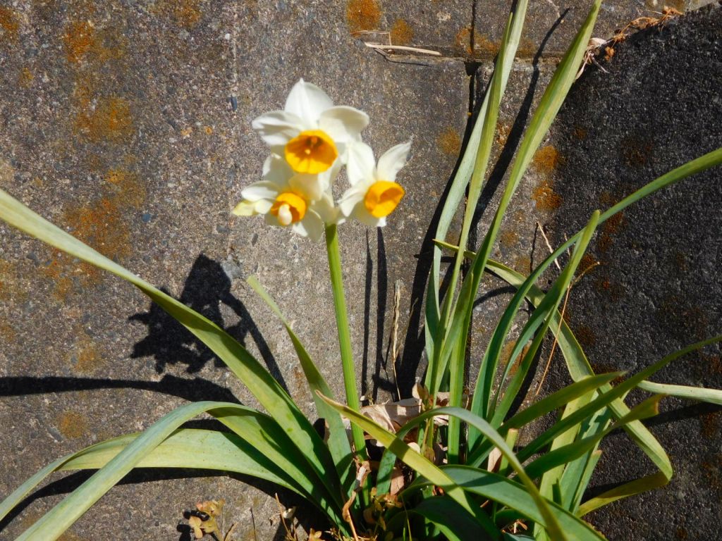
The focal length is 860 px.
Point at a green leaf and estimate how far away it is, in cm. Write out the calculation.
Location: (585, 371)
Endpoints: (496, 262), (666, 478)
Apparent size = sqrt((666 - 496)^2 + (478 - 262)^2) = 275 px
Real size ≈ 10.8 cm
Distance from the camera = focal length * real size / apparent size = 860 * 10.8 / 275 = 33.8 cm
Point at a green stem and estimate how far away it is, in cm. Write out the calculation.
Location: (345, 336)
Endpoints: (330, 226), (360, 457)
Apparent size = sqrt((360 - 330)^2 + (457 - 226)^2) = 233 px
Real size ≈ 8.1 cm
Distance from the camera = focal length * real size / apparent size = 860 * 8.1 / 233 = 29.9 cm
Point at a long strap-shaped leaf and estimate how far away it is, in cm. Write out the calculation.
Location: (190, 456)
Endpoints: (58, 468), (305, 489)
Apparent size = sqrt((305 - 58)^2 + (489 - 468)^2) = 248 px
Real size ≈ 8.8 cm
Distance from the camera = focal length * real size / apparent size = 860 * 8.8 / 248 = 30.5 cm
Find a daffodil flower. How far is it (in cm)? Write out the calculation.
Location: (311, 130)
Endpoints: (253, 127), (360, 132)
Apparent size = sqrt((360 - 253)^2 + (132 - 127)^2) = 107 px
Real size ≈ 3.2 cm
Distance from the camera = focal length * real size / apparent size = 860 * 3.2 / 107 = 25.7 cm
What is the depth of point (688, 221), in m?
0.336
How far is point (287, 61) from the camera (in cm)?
33.8
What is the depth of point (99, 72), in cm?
32.0
